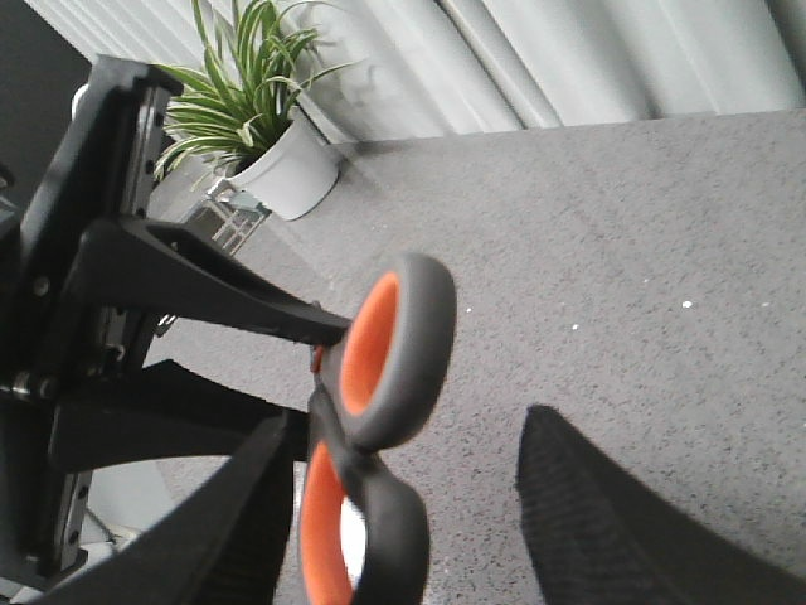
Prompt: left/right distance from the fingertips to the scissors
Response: left by 0.009 metres

